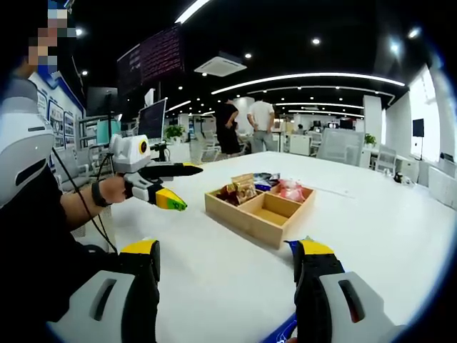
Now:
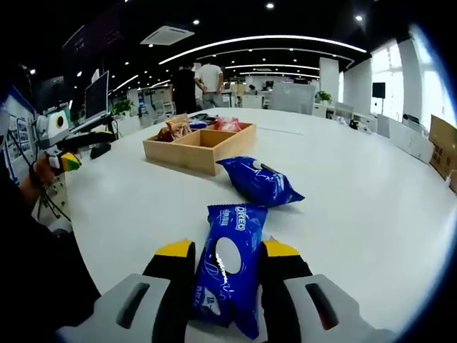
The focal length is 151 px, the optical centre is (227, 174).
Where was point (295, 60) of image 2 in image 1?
[340, 99]
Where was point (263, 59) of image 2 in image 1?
[311, 98]
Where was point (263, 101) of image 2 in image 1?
[310, 143]
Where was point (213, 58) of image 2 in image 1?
[263, 94]
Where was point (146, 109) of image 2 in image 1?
[196, 136]
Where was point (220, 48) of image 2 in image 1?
[270, 84]
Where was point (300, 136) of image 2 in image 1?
[352, 200]
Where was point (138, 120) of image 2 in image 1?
[188, 148]
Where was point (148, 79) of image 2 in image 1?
[199, 107]
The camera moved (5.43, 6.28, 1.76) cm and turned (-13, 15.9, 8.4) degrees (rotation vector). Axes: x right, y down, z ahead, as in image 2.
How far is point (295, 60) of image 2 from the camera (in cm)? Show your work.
Same point in image 1: (340, 99)
Lens distortion: too large to triangulate
Depth by eye: about 448.9 cm
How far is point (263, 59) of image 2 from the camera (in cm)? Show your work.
Same point in image 1: (311, 98)
Lens distortion: too large to triangulate
Depth by eye: about 464.0 cm
